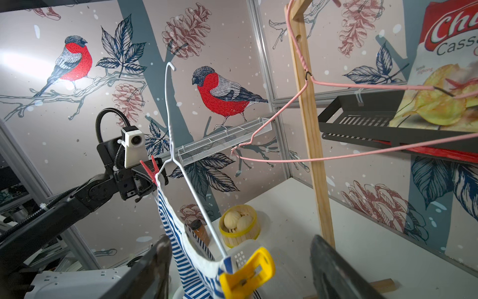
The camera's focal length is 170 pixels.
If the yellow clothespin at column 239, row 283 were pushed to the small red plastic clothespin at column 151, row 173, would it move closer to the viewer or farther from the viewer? Farther.
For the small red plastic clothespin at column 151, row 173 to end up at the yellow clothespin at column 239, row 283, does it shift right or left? Right.
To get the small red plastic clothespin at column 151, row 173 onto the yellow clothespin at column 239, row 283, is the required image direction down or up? Down.
